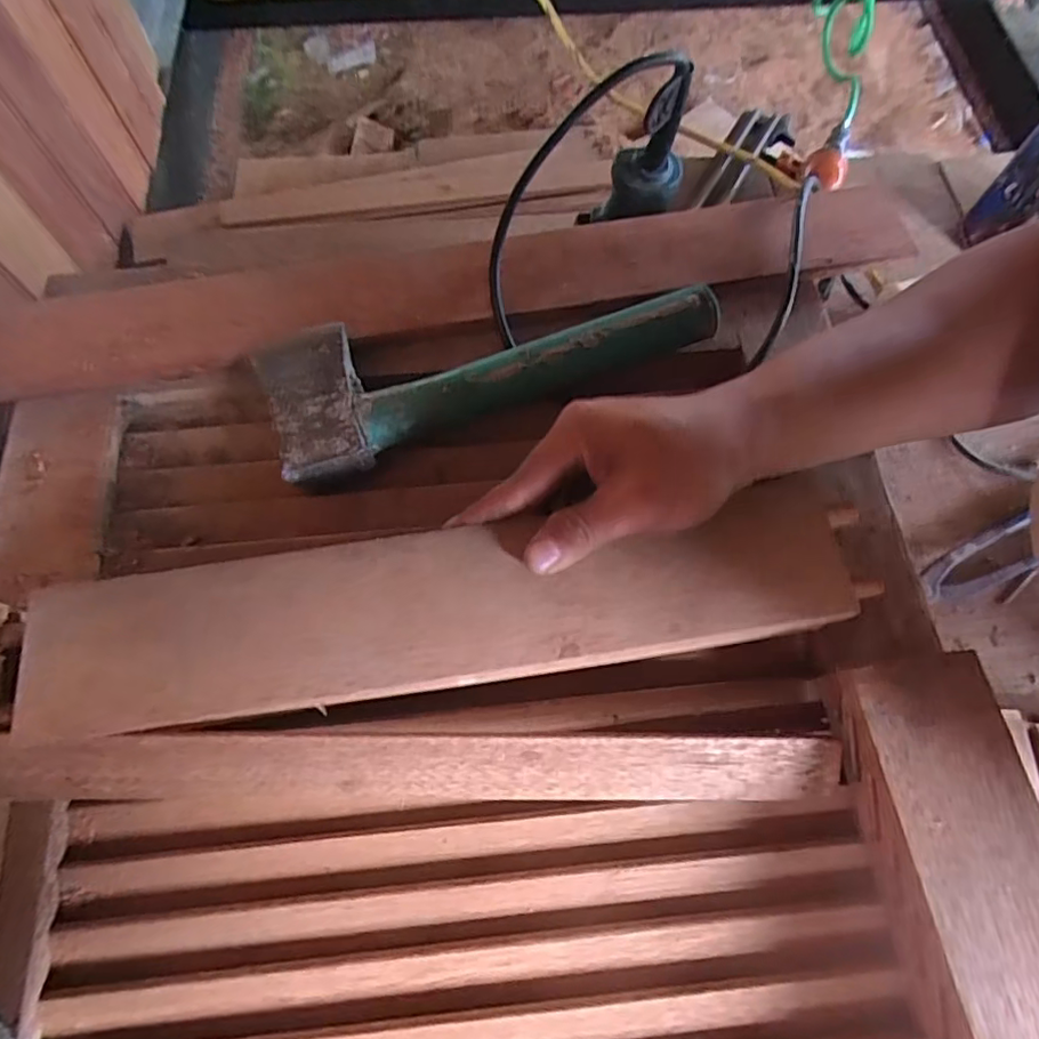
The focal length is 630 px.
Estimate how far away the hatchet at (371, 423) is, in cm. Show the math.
Edge pixels: (270, 418), (715, 298)
Actual size ≈ 27.1 cm
Size in pixels = √((715 − 270)² + (418 − 298)²) = 461 px
Depth = focal length × actual size ÷ size in pixels = 630 × 27.1 ÷ 461 = 37.0 cm
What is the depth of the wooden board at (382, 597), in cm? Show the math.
Edge pixels: (21, 671), (839, 554)
Actual size ≈ 38.5 cm
Size in pixels = √((839 − 21)² + (671 − 554)²) = 826 px
Depth = focal length × actual size ÷ size in pixels = 630 × 38.5 ÷ 826 = 29.4 cm
